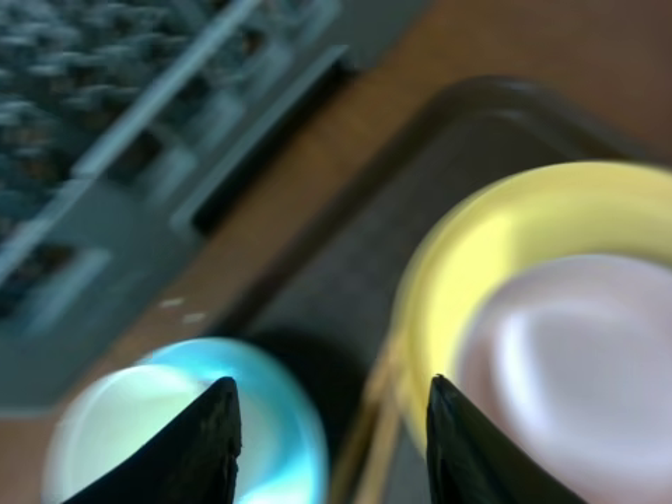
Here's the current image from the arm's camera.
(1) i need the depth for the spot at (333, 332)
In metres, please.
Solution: Depth: 0.262 m.
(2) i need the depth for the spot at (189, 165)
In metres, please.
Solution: Depth: 0.251 m.
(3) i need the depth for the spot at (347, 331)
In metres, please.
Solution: Depth: 0.260 m.
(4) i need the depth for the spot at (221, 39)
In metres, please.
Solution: Depth: 0.216 m.
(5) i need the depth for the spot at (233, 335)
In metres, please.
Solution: Depth: 0.274 m.
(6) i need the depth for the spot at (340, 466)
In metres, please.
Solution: Depth: 0.239 m.
